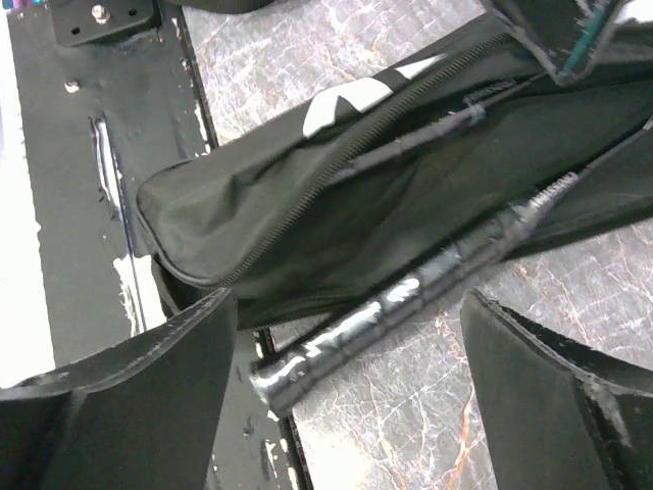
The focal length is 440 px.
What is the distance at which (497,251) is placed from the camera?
0.226m

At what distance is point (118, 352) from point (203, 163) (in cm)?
13.1

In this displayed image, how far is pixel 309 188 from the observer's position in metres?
0.191

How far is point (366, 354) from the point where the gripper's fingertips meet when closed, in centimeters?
9.5

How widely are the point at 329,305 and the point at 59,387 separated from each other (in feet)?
0.577

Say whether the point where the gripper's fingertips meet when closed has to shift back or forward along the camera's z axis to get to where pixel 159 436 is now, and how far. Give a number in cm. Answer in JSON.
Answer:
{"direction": "back", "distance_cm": 5.9}

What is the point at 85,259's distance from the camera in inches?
10.56

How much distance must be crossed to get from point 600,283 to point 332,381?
0.153 m

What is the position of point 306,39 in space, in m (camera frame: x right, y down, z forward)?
(-0.013, -0.135, 0.291)

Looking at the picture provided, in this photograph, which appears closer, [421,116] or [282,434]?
[421,116]

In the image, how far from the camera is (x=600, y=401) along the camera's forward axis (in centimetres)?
6.3

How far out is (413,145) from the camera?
0.756ft

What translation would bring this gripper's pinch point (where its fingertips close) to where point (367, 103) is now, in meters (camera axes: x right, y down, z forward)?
(0.010, -0.078, 0.039)

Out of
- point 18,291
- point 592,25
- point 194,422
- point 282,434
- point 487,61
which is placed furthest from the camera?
point 18,291

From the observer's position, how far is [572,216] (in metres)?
0.234

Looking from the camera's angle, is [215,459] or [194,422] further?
[215,459]

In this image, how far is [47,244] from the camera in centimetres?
27.4

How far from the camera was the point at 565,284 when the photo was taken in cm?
22.8

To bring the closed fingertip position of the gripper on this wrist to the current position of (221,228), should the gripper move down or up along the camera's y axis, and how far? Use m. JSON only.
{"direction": "up", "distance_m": 0.025}

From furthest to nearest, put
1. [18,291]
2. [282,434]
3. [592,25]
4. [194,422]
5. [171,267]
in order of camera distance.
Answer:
[18,291] > [282,434] > [171,267] > [592,25] > [194,422]

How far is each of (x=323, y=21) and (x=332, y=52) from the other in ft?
0.082

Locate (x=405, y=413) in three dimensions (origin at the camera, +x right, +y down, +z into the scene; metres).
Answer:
(0.041, 0.087, 0.224)

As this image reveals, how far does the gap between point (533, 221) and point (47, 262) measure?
11.04 inches

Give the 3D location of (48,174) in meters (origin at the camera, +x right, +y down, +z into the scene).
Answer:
(-0.174, -0.045, 0.287)

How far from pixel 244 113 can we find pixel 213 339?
194 millimetres

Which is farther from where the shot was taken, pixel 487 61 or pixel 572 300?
pixel 572 300

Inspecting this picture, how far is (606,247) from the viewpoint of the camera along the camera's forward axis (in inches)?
9.06
